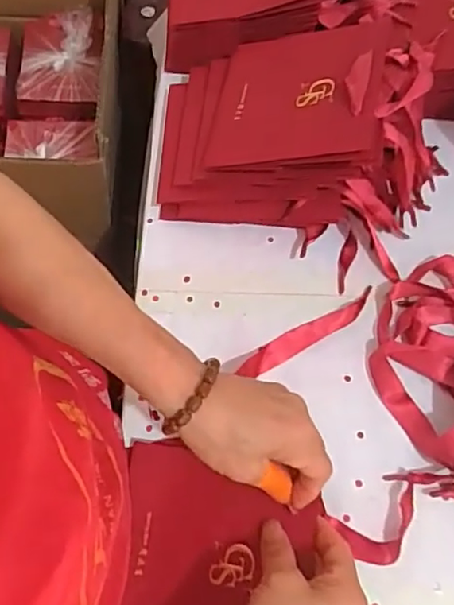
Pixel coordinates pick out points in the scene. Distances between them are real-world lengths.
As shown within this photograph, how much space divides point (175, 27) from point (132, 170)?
0.430 metres

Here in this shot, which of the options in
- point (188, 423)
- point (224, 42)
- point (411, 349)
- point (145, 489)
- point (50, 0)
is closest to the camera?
point (188, 423)

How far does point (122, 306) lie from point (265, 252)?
0.211 m

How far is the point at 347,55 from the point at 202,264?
210 mm

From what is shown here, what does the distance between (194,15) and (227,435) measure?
1.293 feet

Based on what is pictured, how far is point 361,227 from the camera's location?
0.535m

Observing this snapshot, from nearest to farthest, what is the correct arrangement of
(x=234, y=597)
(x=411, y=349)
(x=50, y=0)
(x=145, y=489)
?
(x=234, y=597), (x=145, y=489), (x=411, y=349), (x=50, y=0)

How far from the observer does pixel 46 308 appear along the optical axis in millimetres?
323

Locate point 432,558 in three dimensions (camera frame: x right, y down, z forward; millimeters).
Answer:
(143, 180, 437)

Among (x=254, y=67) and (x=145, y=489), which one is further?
(x=254, y=67)

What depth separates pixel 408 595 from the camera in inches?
16.79

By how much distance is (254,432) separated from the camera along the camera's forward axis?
0.340 m

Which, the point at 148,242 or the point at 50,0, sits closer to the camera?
the point at 148,242

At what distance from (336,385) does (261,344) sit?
66 mm

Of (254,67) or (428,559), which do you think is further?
(254,67)

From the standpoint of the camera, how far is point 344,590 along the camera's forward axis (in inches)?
13.19

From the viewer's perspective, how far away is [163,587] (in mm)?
399

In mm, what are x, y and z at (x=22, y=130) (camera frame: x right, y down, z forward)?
(-283, -238, 767)

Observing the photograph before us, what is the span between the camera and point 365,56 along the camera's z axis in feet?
1.549

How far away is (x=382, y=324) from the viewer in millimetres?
496

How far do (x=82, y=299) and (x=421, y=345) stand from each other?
0.282m

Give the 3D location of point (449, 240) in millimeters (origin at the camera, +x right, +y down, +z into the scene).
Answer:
(194, -56, 534)

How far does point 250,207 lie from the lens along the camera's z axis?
1.654 feet
